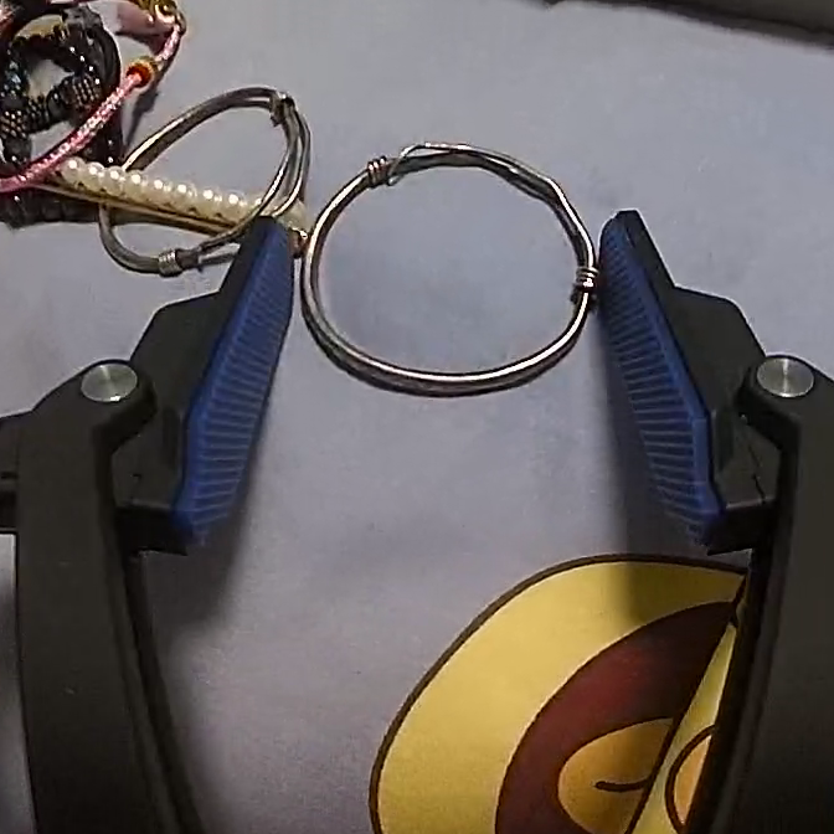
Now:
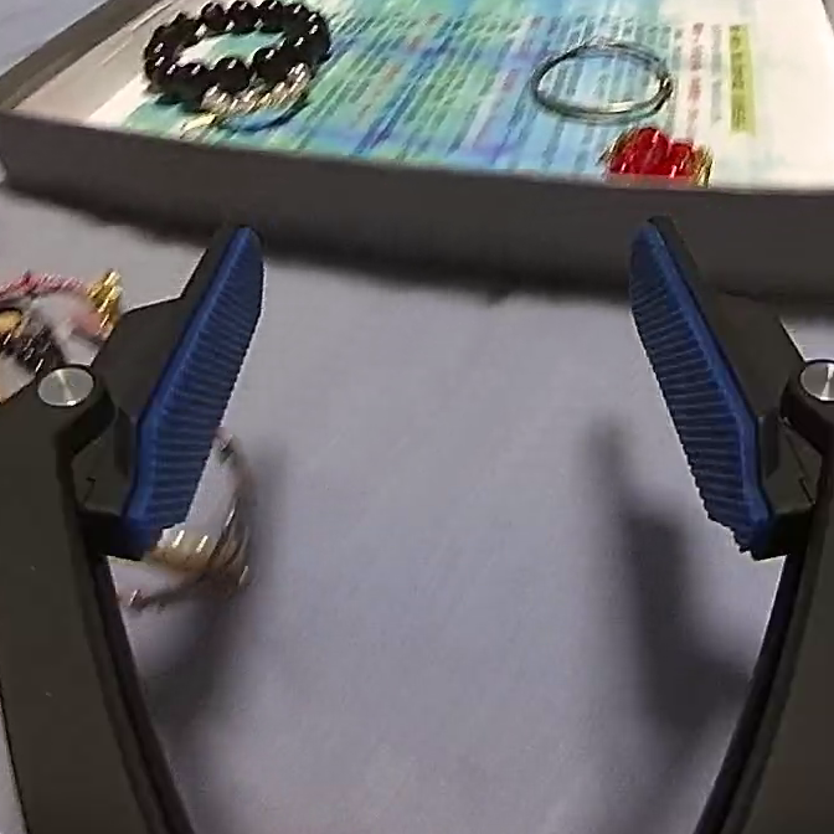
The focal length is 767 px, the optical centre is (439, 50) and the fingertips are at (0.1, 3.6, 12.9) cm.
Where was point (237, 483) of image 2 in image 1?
[291, 142]
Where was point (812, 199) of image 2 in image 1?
out of view
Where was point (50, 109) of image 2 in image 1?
out of view
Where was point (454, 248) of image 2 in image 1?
out of view
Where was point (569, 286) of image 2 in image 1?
out of view
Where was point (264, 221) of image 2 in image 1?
out of view
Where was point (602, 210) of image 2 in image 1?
out of view
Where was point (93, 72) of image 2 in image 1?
out of view
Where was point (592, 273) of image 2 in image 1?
out of view
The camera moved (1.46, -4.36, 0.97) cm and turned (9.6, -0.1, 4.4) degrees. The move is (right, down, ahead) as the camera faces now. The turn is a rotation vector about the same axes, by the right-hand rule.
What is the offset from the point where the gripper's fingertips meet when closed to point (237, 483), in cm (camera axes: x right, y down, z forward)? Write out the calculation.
Same point in image 1: (291, 142)
Lens distortion: too large to triangulate
Estimated depth ≈ 13.4 cm
Right of the camera ≈ -4.1 cm
Down from the camera ≈ 8.8 cm
Offset = (right, down, depth) - fingertips = (-4.1, 8.8, 13.4) - (0.1, 3.6, 12.9) = (-4.2, 5.2, 0.5) cm
Is that point where the fingertips would close? no
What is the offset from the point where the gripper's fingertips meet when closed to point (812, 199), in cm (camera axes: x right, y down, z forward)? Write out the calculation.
Same point in image 1: out of view, so can't triangulate
Estimated depth ≈ 14.5 cm
Right of the camera ≈ 7.8 cm
Down from the camera ≈ 3.1 cm
Offset = (right, down, depth) - fingertips = (7.8, 3.1, 14.5) - (0.1, 3.6, 12.9) = (7.7, -0.5, 1.6) cm
Is that point where the fingertips would close? no
